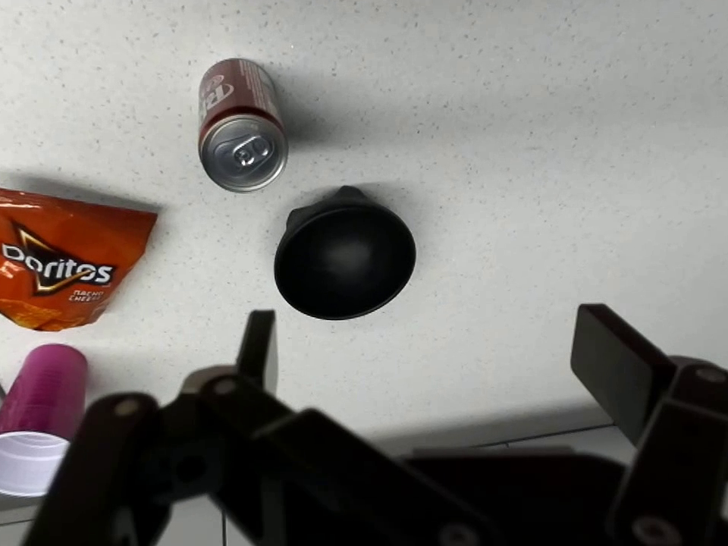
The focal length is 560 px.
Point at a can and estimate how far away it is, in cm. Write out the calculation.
Pixel: (243, 146)
Opposite edges: (200, 125), (283, 125)
Apparent span = 283 − 200 = 83 px
Physical span ≈ 5.0 cm
Depth = focal length × physical span ÷ apparent span = 560 × 5.0 ÷ 83 = 33.7 cm
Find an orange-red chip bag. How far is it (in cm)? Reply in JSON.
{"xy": [58, 247], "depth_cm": 42.7}
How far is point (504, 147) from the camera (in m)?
0.482
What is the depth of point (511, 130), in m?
0.473
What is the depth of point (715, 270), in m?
0.623
